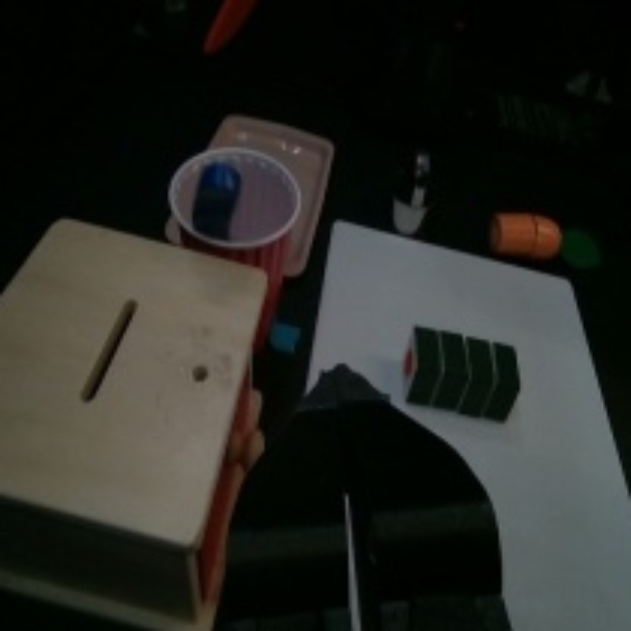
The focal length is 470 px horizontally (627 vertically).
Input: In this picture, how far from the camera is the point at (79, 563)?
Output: 0.259 m
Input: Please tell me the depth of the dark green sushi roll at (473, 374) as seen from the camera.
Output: 0.382 m
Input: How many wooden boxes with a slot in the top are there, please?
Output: One wooden box
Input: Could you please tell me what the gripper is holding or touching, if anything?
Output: The gripper does not appear to be holding any object.
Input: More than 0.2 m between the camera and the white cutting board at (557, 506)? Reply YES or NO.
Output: YES
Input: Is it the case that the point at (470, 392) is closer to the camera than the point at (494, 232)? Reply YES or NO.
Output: YES
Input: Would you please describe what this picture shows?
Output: A dark gripper reaches over a dim tabletop with a wooden box that has a slot, a cup with a blue object in it, and a white board with a dark green sliced block on it.
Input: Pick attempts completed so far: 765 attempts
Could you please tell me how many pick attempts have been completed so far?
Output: So far, 765 pick attempts have been completed.
